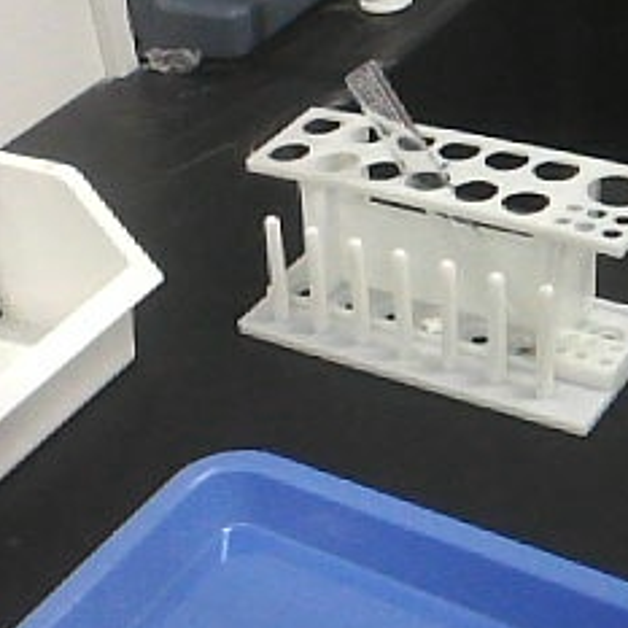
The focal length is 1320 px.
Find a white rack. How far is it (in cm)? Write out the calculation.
Position in the image: (448, 287)
Endpoints: (426, 385), (478, 134)
Apparent size = √((478 - 426)² + (385 - 134)²) = 256 px
Actual size ≈ 13.8 cm
Distance from the camera = focal length · actual size / apparent size = 1320 · 13.8 / 256 = 71.2 cm
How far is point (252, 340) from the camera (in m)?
0.767
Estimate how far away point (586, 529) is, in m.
0.622
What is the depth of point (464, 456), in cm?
67.1
